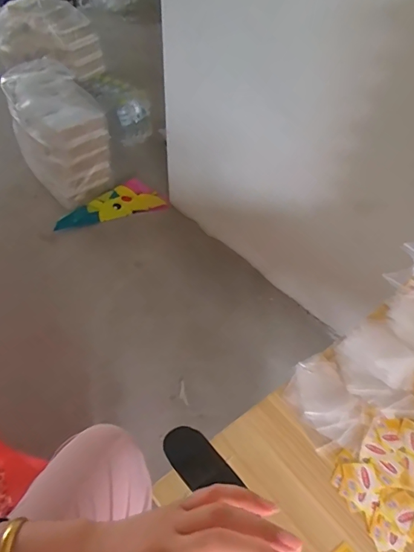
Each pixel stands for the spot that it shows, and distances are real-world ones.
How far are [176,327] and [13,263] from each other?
64.3 centimetres

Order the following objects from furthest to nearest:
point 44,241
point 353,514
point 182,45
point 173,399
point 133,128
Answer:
point 133,128
point 44,241
point 182,45
point 173,399
point 353,514

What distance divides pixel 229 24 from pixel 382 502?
1.293 metres

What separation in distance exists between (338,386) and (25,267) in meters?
1.269

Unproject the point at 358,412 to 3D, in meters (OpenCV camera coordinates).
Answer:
(0.232, 0.210, 0.682)

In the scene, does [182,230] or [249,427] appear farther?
[182,230]

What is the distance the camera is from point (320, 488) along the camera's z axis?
603mm

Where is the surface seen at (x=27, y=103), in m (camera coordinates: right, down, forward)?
(-0.662, -0.636, 1.621)

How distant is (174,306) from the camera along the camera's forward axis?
5.180ft

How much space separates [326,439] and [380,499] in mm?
101

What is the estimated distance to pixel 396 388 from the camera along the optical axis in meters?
0.696

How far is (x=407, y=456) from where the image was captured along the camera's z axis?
64.0 centimetres

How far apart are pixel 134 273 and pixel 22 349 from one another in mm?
482

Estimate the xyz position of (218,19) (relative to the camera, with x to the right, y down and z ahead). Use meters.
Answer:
(0.034, -0.763, 1.315)

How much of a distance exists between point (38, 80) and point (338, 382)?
171.5 centimetres

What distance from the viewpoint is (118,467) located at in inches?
24.17

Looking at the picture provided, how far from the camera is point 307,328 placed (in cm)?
141.9

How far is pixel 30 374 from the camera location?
1.275m

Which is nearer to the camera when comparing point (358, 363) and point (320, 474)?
point (320, 474)

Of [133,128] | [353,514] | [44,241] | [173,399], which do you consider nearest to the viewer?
[353,514]

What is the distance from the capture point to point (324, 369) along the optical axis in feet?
2.390

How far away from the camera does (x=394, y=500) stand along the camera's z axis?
23.42 inches

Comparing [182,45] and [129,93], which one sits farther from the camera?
[129,93]
